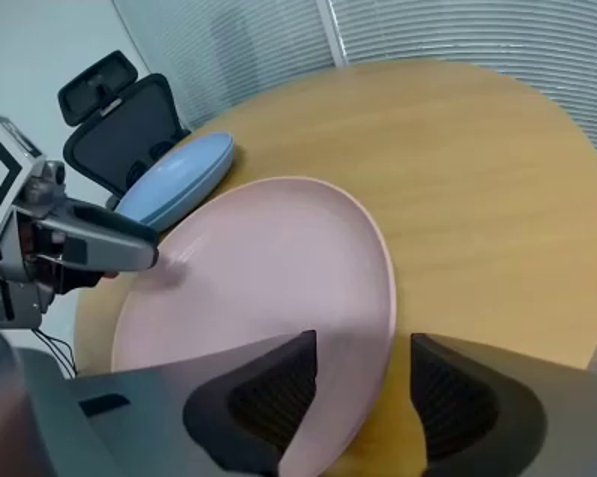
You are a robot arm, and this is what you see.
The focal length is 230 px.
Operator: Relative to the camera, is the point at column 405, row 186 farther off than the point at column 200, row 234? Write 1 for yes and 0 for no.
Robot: 0
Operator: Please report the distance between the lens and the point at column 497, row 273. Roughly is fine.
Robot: 117 mm
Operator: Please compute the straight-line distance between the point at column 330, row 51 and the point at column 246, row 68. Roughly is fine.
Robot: 410 mm
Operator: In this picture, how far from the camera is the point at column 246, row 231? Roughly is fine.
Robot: 209 mm
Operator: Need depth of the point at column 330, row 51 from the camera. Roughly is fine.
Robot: 704 mm
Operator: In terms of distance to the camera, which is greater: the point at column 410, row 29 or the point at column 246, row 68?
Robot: The point at column 246, row 68
